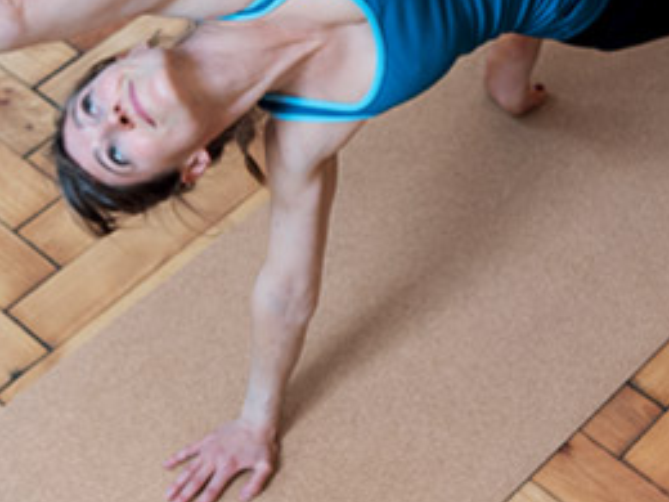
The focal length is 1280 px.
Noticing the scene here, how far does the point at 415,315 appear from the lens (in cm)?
182

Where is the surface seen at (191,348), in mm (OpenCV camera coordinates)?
(-200, 138, 1817)

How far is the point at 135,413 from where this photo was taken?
69.6 inches

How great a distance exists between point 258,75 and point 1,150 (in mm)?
818

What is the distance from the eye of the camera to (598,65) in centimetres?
204

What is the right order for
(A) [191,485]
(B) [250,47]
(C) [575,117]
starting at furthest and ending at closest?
(C) [575,117] > (A) [191,485] > (B) [250,47]

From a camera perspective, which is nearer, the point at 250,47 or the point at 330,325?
the point at 250,47

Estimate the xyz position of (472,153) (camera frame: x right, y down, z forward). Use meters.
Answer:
(0.21, -0.15, 1.96)

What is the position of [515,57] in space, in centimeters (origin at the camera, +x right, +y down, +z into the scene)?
(27, -29, 189)

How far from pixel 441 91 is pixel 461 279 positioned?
13.9 inches

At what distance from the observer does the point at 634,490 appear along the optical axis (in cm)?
165

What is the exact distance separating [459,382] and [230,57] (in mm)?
632

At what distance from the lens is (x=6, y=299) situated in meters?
1.89

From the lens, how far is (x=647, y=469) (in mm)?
1665

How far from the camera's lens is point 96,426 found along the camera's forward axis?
5.78 feet

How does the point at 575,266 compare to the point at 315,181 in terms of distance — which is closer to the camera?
the point at 315,181

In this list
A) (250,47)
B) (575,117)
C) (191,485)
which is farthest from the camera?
(575,117)

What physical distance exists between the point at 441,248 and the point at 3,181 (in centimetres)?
68

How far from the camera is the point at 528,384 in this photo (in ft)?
5.72

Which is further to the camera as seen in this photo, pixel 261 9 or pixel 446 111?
pixel 446 111

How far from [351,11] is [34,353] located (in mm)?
761

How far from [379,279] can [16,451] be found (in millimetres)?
553

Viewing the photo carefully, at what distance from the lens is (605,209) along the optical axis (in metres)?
1.89
